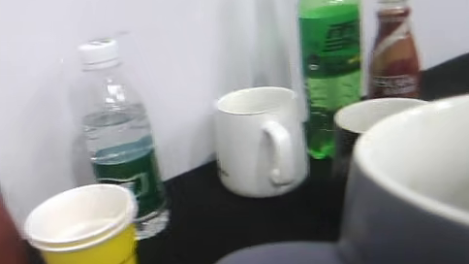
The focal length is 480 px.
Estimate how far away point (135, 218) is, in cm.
40.7
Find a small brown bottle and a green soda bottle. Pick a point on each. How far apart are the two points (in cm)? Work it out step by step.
Small brown bottle: at (392, 41), depth ≈ 51.7 cm
Green soda bottle: at (329, 56), depth ≈ 45.9 cm
Gap across the image ≈ 9.0 cm
Depth gap = 51.7 - 45.9 = 5.8 cm
Total distance = √(gap across the image² + depth gap²) = √(9.0² + 5.8²) = 10.7 cm
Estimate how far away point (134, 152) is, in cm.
39.5
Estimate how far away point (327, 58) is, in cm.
46.1
